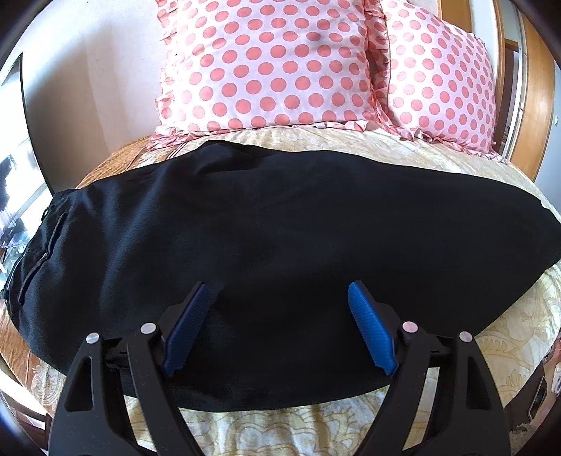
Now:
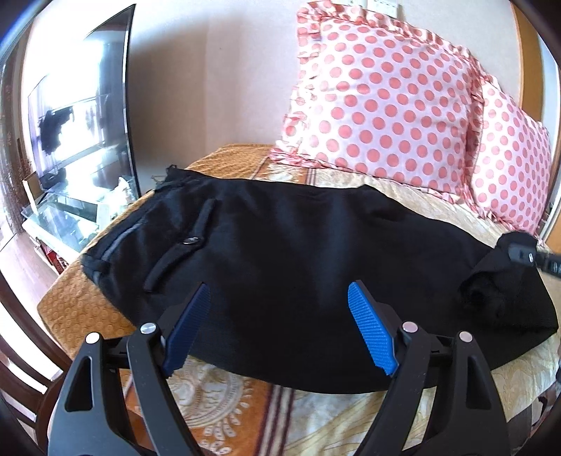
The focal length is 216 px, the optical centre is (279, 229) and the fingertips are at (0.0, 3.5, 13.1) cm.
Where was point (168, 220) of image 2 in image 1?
[40, 243]
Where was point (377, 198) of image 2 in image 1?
[215, 151]
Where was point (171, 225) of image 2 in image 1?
[40, 248]
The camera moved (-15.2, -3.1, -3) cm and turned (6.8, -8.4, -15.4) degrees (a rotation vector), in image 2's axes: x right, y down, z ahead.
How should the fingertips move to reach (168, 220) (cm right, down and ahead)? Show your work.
Match in image 1: (40, 243)
Lens distortion: too large to triangulate
Depth by eye ≈ 20.7 cm
Right of the camera ≈ -11.8 cm
Down from the camera ≈ -1.0 cm
Offset = (right, down, depth) - fingertips = (-11.8, -1.0, 20.7) - (0.0, 3.5, 13.1) = (-11.8, -4.5, 7.6) cm
If I closed now, would that point be between the fingertips? no
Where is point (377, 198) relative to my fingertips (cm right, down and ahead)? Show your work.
Match in image 1: (215, 151)
Lens distortion: too large to triangulate
Depth by eye ≈ 27.8 cm
Right of the camera ≈ 13.7 cm
Down from the camera ≈ -4.4 cm
Offset = (right, down, depth) - fingertips = (13.7, -4.4, 27.8) - (0.0, 3.5, 13.1) = (13.7, -7.9, 14.7) cm
If I closed now, would that point be between the fingertips? no
